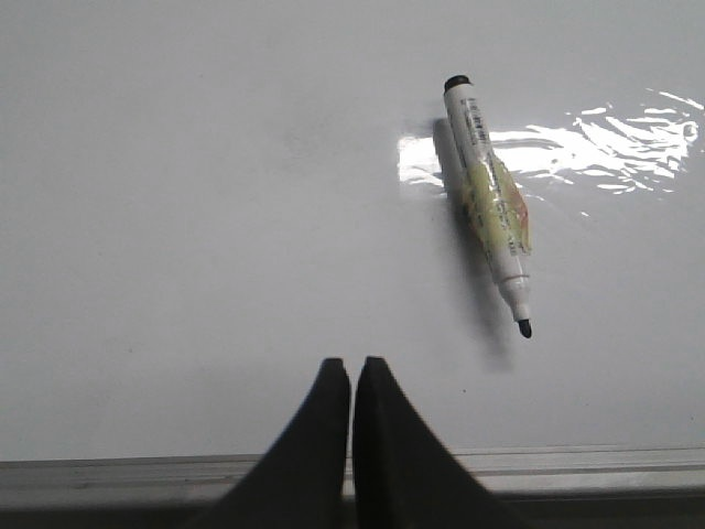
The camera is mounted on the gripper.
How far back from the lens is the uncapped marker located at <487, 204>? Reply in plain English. 24.4 centimetres.
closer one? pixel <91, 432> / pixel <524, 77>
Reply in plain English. It's pixel <91, 432>.
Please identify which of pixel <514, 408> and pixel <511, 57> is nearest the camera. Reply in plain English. Pixel <514, 408>.
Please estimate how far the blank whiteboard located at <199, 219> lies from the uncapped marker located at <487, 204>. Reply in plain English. My estimate is 13.8 centimetres.
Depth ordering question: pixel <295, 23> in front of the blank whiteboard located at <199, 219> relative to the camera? No
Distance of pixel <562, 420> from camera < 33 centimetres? Yes
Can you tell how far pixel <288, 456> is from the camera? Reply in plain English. Approximately 7.6 centimetres.
